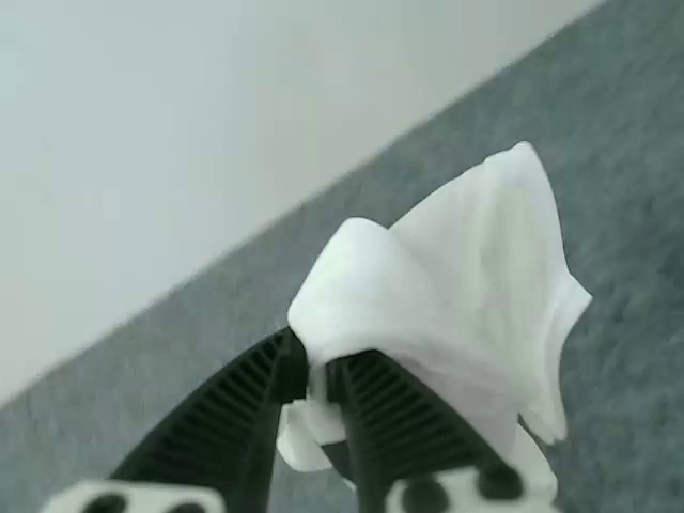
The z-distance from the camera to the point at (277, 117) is 40 centimetres.
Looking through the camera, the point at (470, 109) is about 49 centimetres away.
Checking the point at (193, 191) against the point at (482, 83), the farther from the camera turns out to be the point at (482, 83).
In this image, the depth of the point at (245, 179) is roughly 42 centimetres.
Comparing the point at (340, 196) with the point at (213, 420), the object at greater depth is the point at (340, 196).
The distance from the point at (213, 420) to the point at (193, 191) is 33 centimetres.
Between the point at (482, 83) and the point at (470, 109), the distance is 4 centimetres.
